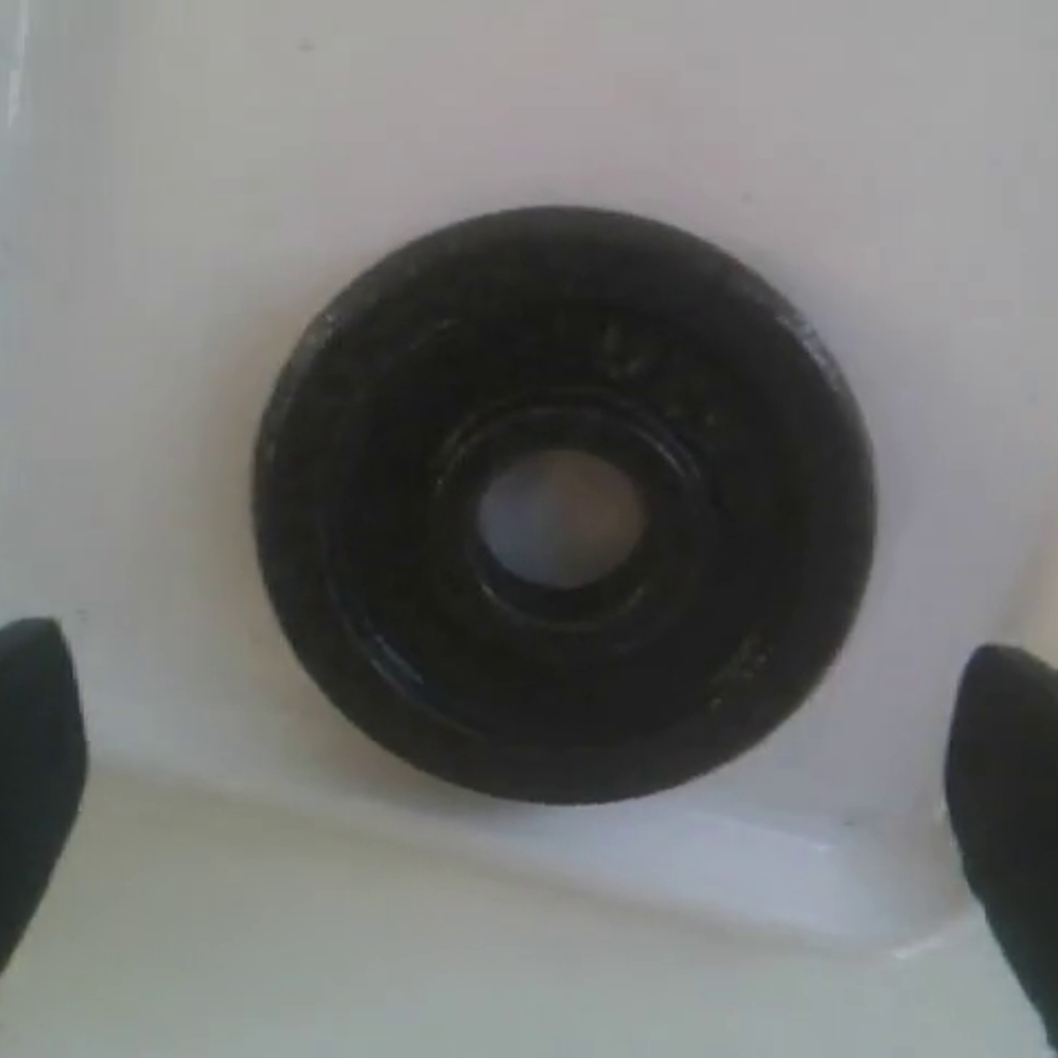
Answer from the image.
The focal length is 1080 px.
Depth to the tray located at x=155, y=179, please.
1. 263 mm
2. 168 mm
2
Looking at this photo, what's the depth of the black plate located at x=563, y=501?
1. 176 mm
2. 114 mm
1
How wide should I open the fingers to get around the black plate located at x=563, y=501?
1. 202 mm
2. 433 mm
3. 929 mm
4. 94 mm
4
